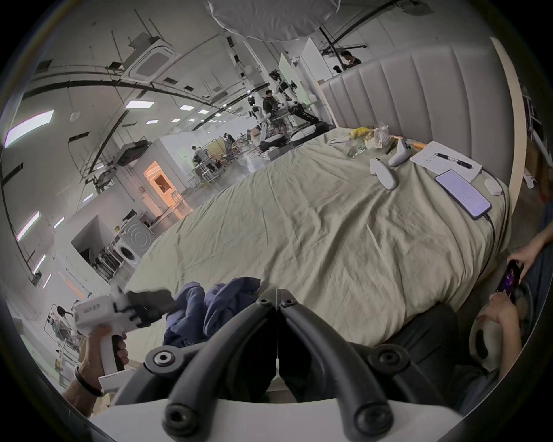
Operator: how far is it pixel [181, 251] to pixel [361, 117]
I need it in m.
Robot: About 1.150 metres apart.
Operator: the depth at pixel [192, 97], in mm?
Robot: Roughly 5258 millimetres from the viewpoint.
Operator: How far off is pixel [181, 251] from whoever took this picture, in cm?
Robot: The camera is 69.4 centimetres from pixel [181, 251].
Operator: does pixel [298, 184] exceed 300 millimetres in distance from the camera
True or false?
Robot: true
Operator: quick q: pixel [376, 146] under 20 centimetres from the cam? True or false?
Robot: false
